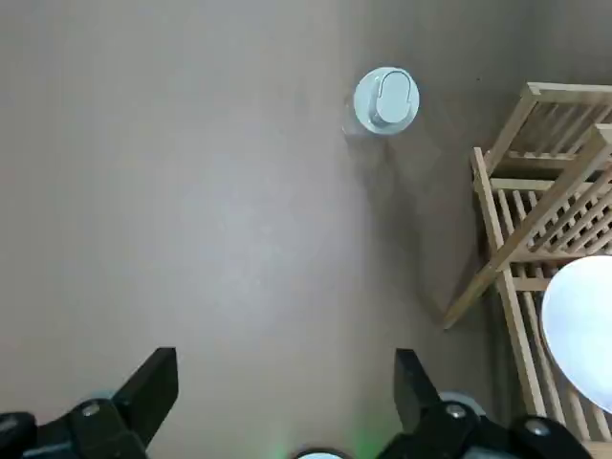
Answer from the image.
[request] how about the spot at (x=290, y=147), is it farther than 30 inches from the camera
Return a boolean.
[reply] False
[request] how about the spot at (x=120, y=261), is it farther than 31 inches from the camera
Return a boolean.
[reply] False
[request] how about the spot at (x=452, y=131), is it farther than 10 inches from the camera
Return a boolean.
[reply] True
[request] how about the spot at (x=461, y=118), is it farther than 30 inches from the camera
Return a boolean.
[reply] False
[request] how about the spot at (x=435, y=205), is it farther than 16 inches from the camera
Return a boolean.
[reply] True
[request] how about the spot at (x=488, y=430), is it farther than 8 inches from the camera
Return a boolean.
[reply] False
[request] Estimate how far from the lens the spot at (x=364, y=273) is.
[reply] About 24.6 inches
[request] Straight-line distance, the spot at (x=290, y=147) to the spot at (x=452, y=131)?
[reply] About 10.0 inches
